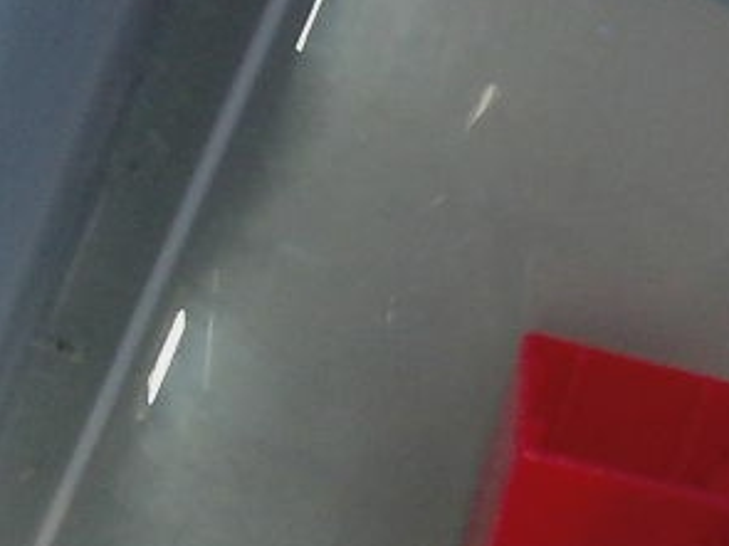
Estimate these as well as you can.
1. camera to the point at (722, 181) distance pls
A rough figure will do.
~136 mm
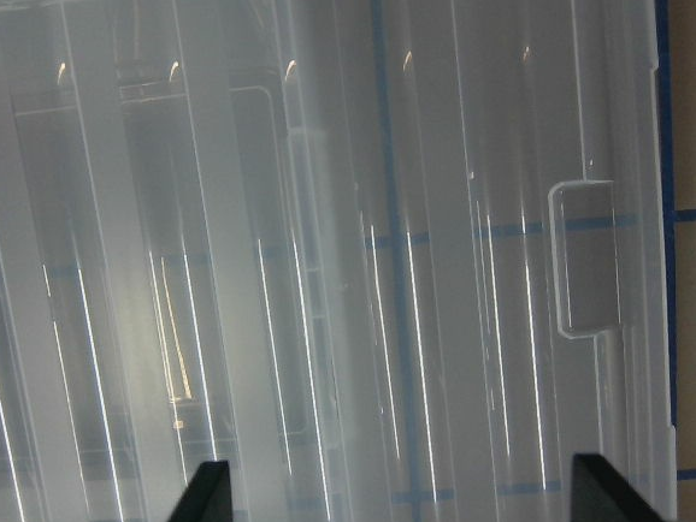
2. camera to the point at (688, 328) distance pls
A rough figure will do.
~493 mm
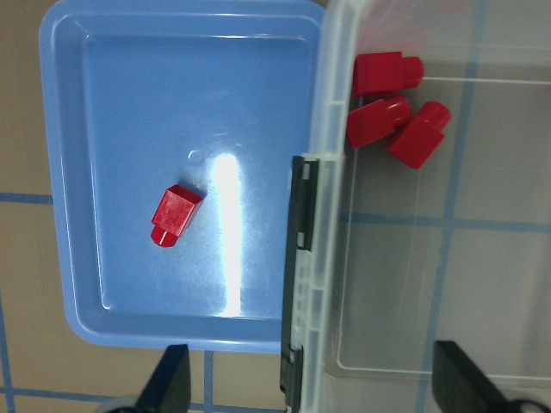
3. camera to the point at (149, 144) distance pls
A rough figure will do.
~422 mm
